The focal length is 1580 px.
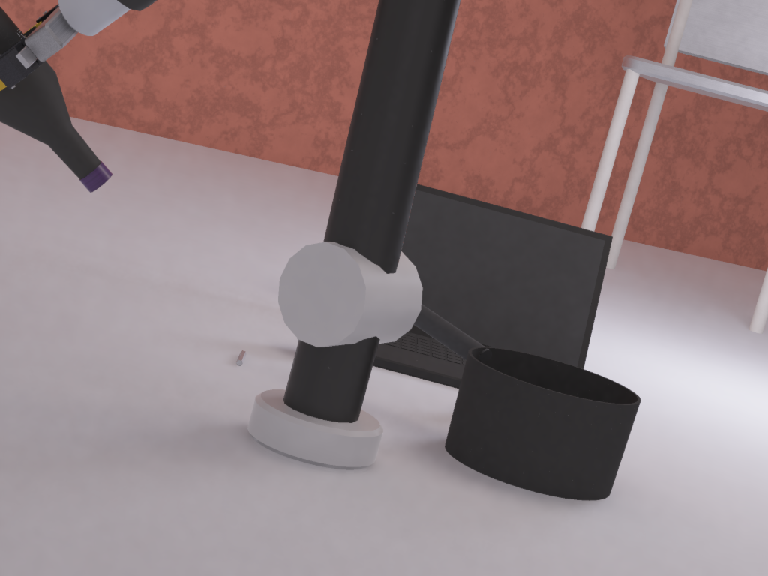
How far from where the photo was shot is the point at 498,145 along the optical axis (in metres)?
4.222

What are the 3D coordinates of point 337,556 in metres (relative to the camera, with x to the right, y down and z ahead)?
(-0.033, 0.190, 1.112)

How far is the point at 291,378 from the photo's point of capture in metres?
1.360

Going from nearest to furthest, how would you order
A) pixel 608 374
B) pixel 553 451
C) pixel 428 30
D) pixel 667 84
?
1. pixel 428 30
2. pixel 553 451
3. pixel 608 374
4. pixel 667 84

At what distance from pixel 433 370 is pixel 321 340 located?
49.8 centimetres

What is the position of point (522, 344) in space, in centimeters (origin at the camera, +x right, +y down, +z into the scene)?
(17.7, 7.2, 201.6)

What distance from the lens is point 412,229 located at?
2047 millimetres

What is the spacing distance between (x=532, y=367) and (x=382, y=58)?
0.414 m

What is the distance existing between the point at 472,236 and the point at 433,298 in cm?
9.9

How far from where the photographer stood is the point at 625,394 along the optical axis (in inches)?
60.40

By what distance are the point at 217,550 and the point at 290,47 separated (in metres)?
2.951

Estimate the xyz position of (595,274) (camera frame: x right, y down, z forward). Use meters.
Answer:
(0.276, -0.018, 2.052)

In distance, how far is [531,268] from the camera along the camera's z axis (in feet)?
6.713

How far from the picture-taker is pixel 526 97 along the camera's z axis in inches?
166.26

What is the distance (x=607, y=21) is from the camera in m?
4.269

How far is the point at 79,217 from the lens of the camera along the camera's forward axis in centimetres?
229.3

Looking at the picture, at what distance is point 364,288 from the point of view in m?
1.299

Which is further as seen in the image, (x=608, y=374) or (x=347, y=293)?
(x=608, y=374)

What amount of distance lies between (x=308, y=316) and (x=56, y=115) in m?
0.410

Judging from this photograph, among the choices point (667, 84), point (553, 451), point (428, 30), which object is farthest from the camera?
point (667, 84)

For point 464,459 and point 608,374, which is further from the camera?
point 608,374

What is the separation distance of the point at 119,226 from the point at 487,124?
6.652 feet
